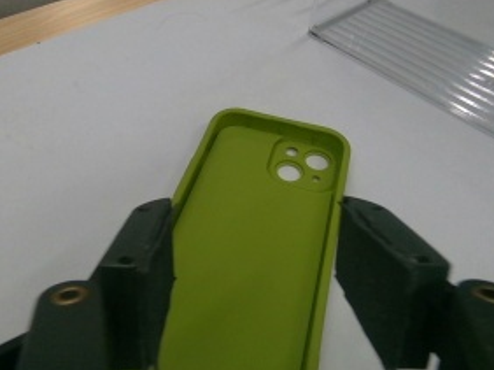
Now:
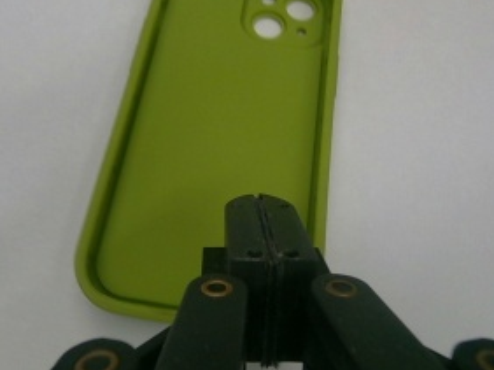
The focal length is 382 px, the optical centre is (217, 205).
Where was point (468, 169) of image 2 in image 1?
out of view
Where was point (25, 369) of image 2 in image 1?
out of view
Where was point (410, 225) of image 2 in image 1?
out of view
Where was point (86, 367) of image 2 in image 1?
on the gripper
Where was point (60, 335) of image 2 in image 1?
out of view
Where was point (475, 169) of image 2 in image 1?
out of view
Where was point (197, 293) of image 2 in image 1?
on the gripper
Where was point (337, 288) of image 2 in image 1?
on the gripper
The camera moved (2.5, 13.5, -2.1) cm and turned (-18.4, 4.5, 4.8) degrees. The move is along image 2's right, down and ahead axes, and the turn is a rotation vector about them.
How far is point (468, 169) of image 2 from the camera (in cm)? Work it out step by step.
In image 1: out of view, so can't triangulate
Depth ≈ 14.5 cm
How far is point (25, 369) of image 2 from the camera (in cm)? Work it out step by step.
In image 1: out of view, so can't triangulate
Depth ≈ 11.4 cm
